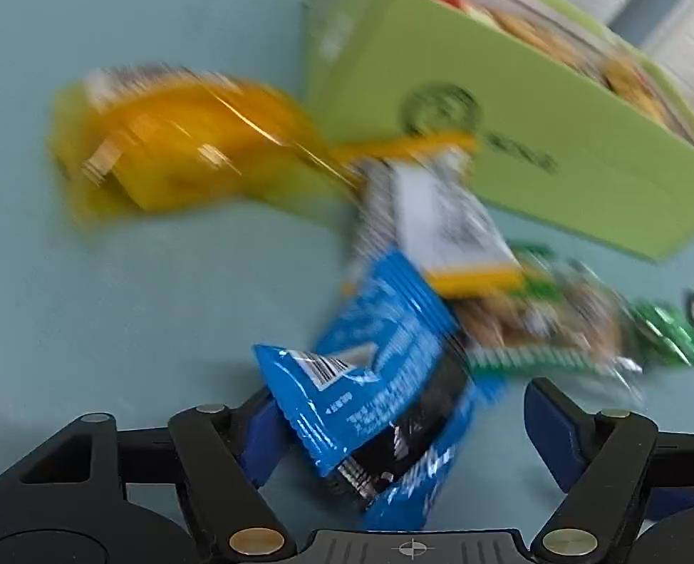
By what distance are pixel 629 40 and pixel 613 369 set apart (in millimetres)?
582

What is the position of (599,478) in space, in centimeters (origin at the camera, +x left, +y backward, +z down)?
(-3.9, -7.3, 3.2)

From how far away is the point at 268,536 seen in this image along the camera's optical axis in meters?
0.065

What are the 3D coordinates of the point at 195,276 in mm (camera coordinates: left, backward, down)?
(54, -182, -2)

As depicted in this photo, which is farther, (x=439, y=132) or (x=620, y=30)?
(x=620, y=30)

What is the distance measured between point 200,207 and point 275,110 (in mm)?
47

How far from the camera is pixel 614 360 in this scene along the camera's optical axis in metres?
0.222

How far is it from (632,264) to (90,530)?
0.359m

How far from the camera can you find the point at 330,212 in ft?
0.753

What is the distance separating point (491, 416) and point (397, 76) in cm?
14.7

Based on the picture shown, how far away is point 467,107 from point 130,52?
16.8cm

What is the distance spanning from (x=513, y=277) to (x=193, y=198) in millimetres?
126

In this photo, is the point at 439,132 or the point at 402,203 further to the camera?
the point at 439,132

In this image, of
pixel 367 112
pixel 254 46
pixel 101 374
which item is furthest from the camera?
pixel 254 46

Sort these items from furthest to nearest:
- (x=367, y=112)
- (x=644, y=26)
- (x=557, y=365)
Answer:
(x=644, y=26) > (x=367, y=112) > (x=557, y=365)

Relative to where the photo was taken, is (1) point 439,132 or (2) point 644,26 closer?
(1) point 439,132

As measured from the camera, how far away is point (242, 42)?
27.7cm

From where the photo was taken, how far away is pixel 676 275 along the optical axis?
1.169 ft

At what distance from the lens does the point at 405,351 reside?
5.85 inches

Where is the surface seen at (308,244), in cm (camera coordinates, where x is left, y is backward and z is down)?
(1.6, -21.4, -1.5)

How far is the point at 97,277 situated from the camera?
0.541ft

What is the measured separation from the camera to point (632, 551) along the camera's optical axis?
0.177 ft

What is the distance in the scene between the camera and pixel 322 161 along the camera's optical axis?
0.198 metres
